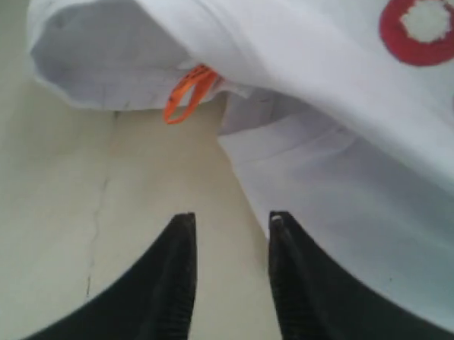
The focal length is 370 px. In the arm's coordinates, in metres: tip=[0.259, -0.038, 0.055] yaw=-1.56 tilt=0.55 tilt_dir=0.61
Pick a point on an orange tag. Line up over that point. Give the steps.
Orange tag: pixel (201, 77)
Where the gripper would land: (279, 215)
Offset right in the image ≈ -0.041 m
Offset up in the image ≈ 0.073 m
Image right, in the arm's axes = (cos(yaw), sin(yaw)) = (cos(-1.56), sin(-1.56)) = (0.011, -1.000)
Image up, in the arm's axes = (-sin(yaw), cos(yaw)) = (1.000, 0.011)
Move = offset right × image right + offset up × image up = -0.041 × (0.011, -1.000) + 0.073 × (1.000, 0.011) = (0.073, 0.042) m
Goal = tip + move = (0.259, -0.038) + (0.073, 0.042) = (0.332, 0.004) m
Distance to move = √(0.073² + 0.042²) = 0.084 m
Lined up already (within 0.02 m)? 0.084 ≥ 0.02, so no
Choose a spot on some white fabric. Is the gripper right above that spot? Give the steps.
White fabric: pixel (111, 37)
Where the gripper would land: (279, 215)
Offset right in the image ≈ -0.101 m
Offset up in the image ≈ 0.104 m
Image right, in the arm's axes = (cos(yaw), sin(yaw)) = (cos(-1.56), sin(-1.56)) = (0.011, -1.000)
Image up, in the arm's axes = (-sin(yaw), cos(yaw)) = (1.000, 0.011)
Move = offset right × image right + offset up × image up = -0.101 × (0.011, -1.000) + 0.104 × (1.000, 0.011) = (0.103, 0.102) m
Goal = tip + move = (0.259, -0.038) + (0.103, 0.102) = (0.362, 0.064) m
Distance to move = √(0.103² + 0.102²) = 0.145 m
Lined up (within 0.02 m)? 0.145 ≥ 0.02, so no
